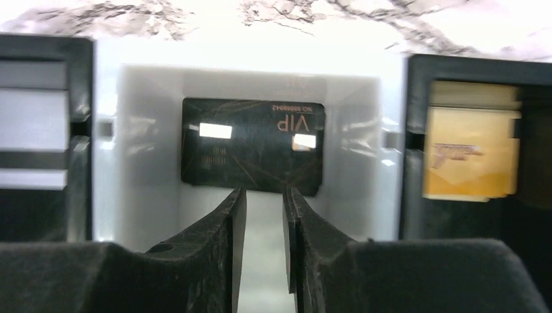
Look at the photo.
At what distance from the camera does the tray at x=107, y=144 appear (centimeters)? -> 10.9
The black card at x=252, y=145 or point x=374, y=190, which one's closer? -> point x=374, y=190
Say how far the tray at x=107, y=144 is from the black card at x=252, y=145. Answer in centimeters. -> 8.8
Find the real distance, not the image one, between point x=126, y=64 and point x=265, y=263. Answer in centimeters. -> 14.7
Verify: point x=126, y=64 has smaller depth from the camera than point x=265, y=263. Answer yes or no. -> Yes.
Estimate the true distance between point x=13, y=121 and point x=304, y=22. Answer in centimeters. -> 19.3
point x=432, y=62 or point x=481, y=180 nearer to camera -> point x=432, y=62
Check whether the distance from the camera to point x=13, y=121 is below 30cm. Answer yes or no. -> Yes.
